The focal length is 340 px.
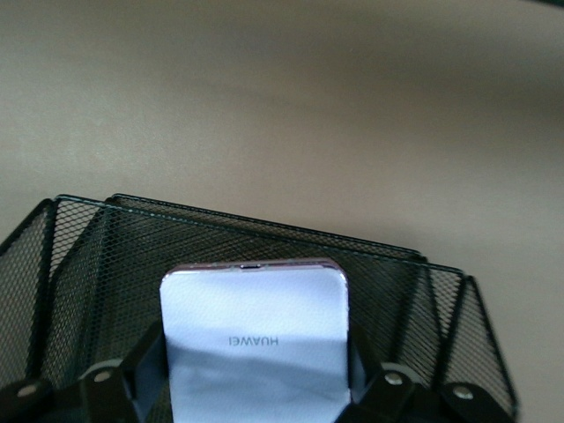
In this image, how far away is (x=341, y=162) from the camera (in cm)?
26.3

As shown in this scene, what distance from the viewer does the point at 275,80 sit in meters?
0.26

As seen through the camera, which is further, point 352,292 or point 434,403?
point 352,292

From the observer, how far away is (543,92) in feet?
0.88

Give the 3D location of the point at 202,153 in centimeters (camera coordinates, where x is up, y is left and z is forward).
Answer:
(4.4, 6.1, 25.6)

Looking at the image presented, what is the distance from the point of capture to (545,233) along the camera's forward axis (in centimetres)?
27.7

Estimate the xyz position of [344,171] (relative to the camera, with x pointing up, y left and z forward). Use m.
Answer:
(0.032, -0.046, 0.263)

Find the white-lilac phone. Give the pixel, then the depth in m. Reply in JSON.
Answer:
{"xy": [254, 338], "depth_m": 0.133}

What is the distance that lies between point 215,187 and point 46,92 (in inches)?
5.52

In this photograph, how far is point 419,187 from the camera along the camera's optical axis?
0.878ft

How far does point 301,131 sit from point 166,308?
0.17 meters

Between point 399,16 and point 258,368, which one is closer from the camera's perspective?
point 258,368

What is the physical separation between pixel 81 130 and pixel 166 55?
8.4 cm

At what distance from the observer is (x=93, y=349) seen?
25.6cm

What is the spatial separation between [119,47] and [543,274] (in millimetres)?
378

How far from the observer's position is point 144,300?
10.14 inches

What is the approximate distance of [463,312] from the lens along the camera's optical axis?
0.666 ft

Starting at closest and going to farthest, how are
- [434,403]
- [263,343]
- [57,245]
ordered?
[434,403]
[263,343]
[57,245]
